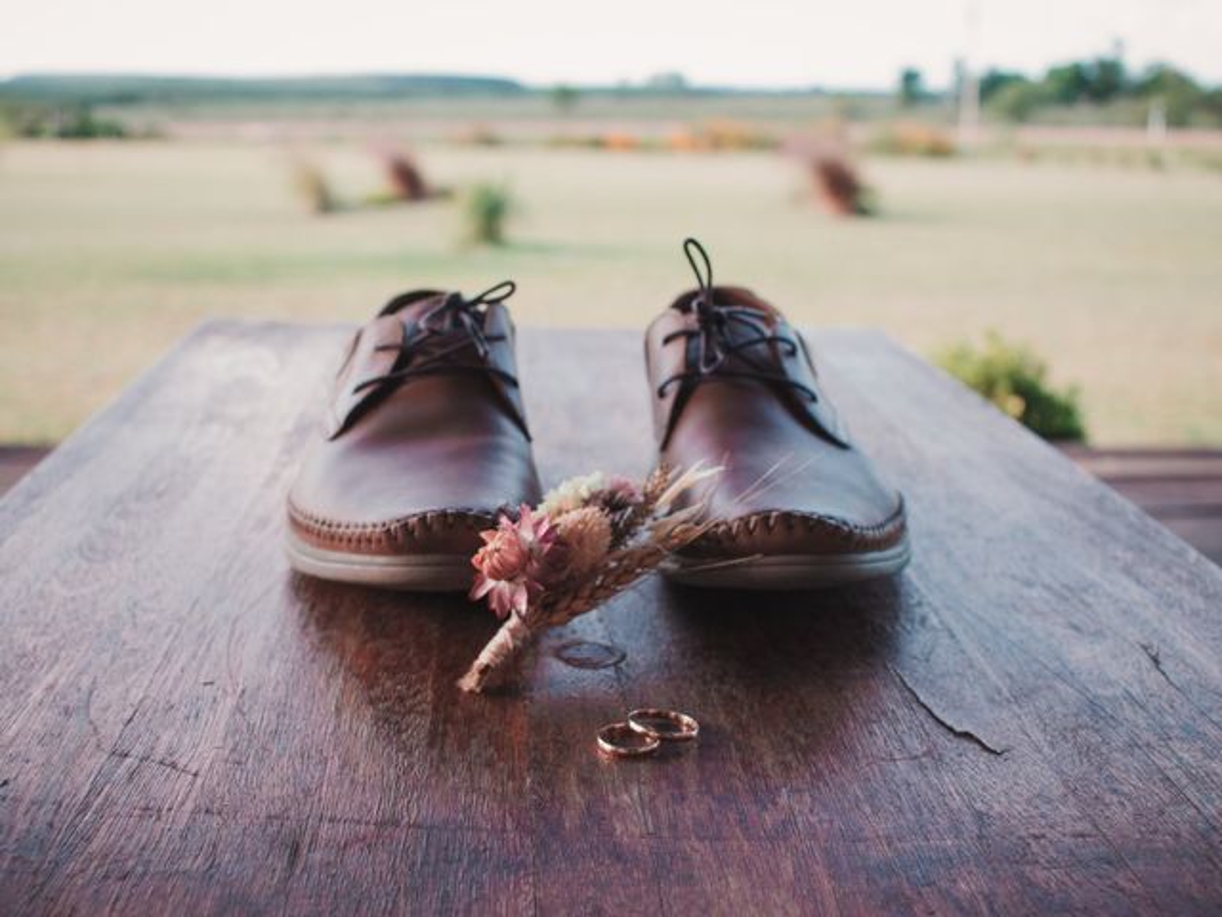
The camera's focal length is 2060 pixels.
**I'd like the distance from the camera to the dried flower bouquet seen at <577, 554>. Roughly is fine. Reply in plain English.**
By my estimate, the dried flower bouquet seen at <577, 554> is 0.78 m from the camera.

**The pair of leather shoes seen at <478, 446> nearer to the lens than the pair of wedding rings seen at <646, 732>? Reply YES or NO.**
NO

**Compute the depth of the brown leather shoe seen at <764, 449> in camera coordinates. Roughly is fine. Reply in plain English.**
The distance between the lens and the brown leather shoe seen at <764, 449> is 0.94 m.

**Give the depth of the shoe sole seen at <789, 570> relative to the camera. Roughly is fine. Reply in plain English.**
The z-distance from the camera to the shoe sole seen at <789, 570> is 0.86 m.

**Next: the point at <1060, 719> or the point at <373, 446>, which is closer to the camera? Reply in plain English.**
Of the point at <1060, 719> and the point at <373, 446>, nearest the camera position is the point at <1060, 719>.

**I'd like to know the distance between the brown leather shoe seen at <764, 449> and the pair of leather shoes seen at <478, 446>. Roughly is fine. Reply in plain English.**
The pair of leather shoes seen at <478, 446> lies at a distance from the brown leather shoe seen at <764, 449> of about 0.13 m.

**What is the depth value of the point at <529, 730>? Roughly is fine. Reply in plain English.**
The range from the camera to the point at <529, 730> is 0.77 m.

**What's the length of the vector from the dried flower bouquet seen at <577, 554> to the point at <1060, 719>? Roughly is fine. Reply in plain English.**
The vector from the dried flower bouquet seen at <577, 554> to the point at <1060, 719> has a length of 0.19 m.

